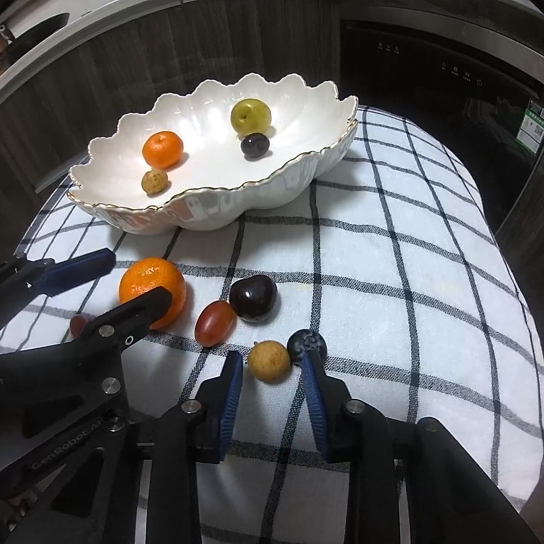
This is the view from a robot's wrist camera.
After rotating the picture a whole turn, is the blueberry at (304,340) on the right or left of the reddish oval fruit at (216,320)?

right

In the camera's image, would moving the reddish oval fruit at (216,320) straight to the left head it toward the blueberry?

no

